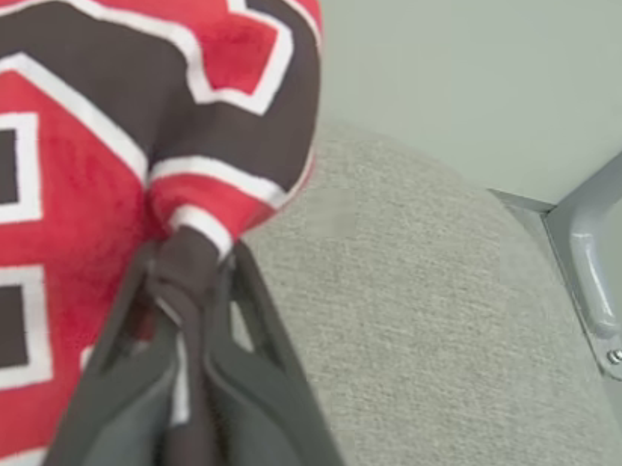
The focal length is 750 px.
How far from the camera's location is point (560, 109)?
2.455 ft

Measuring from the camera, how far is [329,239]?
269 mm

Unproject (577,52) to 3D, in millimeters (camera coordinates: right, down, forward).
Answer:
(227, -158, 694)

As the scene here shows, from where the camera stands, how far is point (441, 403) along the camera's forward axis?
9.83 inches

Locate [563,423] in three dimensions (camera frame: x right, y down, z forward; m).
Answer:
(0.085, 0.065, 0.280)

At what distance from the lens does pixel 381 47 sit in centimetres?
65.5

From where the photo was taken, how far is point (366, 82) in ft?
2.246

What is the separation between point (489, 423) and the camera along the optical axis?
257mm

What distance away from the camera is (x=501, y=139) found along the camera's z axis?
0.773m

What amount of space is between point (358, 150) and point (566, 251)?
57.0cm

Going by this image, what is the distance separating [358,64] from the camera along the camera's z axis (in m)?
0.668

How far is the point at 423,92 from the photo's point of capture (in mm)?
707

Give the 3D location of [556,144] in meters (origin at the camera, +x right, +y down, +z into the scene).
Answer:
(0.235, -0.089, 0.787)
